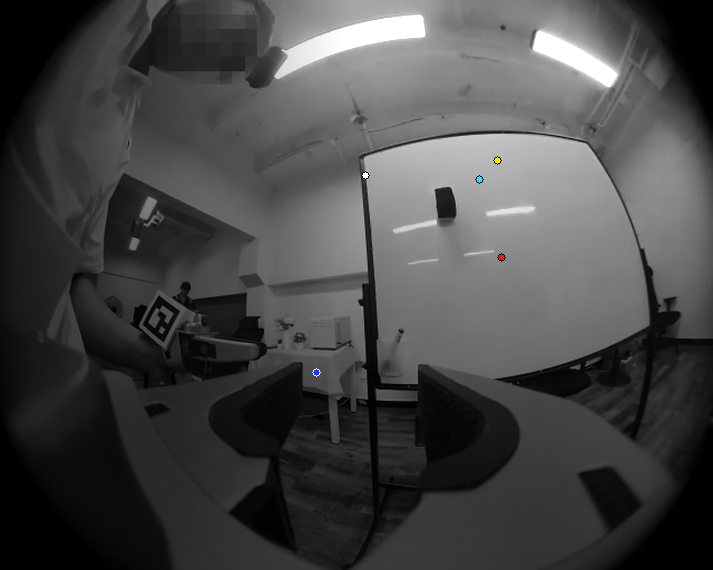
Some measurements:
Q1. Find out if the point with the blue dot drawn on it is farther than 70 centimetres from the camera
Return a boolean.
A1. true

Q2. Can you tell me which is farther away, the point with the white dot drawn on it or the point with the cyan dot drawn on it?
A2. point with the white dot drawn on it

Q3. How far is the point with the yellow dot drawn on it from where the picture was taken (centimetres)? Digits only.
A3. 43.5

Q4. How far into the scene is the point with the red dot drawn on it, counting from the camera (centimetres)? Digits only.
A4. 40.9

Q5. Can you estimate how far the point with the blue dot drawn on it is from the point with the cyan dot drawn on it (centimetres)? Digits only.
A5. 146.1

